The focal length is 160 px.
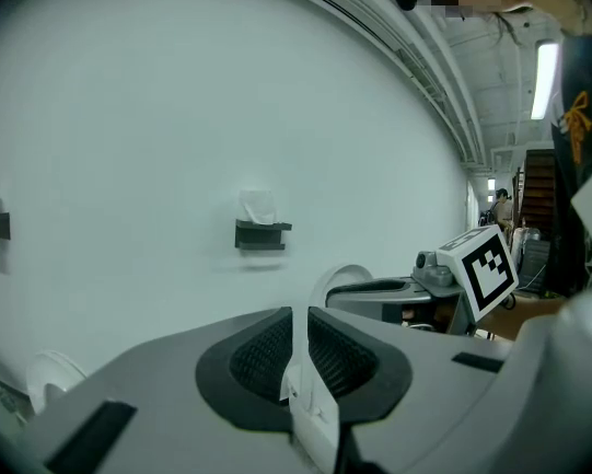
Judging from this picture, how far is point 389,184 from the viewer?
0.96 m

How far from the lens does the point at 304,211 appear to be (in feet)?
2.21

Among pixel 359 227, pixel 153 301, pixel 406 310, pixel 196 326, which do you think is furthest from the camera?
pixel 359 227

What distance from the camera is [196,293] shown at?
1.675 ft

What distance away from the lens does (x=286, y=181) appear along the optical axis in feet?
2.02

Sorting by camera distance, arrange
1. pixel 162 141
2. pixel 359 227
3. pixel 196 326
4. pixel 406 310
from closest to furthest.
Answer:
pixel 406 310 < pixel 162 141 < pixel 196 326 < pixel 359 227

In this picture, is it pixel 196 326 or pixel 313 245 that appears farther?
pixel 313 245

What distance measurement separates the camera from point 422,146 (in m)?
1.21

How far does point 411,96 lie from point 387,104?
2.110 feet

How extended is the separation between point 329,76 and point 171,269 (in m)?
1.13

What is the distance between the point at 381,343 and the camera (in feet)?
0.21

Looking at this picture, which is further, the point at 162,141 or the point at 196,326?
the point at 196,326

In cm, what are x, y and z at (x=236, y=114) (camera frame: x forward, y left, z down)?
(47.6, 21.2, -42.9)

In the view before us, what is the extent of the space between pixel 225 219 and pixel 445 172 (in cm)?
267.3

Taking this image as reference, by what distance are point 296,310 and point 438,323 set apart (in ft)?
2.20

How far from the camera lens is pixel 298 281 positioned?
70.8 centimetres

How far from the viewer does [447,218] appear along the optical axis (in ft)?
6.07

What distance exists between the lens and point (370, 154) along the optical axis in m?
0.84

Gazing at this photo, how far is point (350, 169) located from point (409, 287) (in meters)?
0.75

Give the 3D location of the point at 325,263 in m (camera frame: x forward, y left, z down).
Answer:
(0.769, -0.139, 0.125)

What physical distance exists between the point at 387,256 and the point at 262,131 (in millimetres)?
1059

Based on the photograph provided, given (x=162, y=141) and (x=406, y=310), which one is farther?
(x=162, y=141)

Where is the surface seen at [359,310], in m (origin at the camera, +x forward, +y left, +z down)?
(0.148, -0.060, 0.071)
